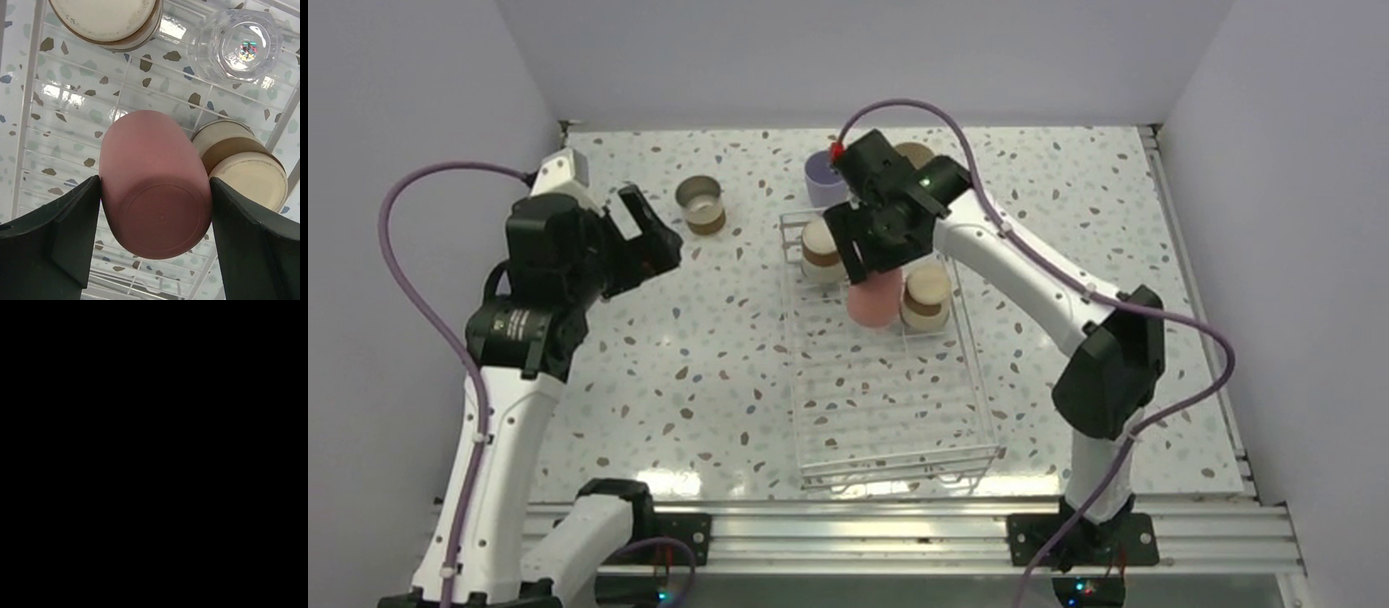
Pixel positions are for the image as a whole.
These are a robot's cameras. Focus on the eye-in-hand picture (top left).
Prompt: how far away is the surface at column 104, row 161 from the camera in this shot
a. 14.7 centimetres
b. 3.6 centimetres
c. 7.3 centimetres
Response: a

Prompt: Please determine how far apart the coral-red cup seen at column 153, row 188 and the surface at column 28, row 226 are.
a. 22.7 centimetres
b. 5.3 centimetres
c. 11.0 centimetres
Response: b

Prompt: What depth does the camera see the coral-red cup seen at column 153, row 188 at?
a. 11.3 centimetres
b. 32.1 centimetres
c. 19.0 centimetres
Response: a

